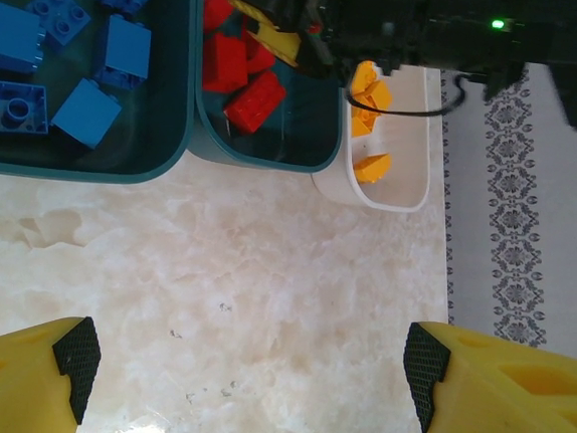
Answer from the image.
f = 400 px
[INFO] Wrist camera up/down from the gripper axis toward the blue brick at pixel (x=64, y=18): up
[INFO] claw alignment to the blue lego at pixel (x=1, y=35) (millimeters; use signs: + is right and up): -149, 55
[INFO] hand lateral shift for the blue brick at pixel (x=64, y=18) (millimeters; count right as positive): -129
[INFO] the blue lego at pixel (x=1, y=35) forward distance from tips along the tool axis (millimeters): 181
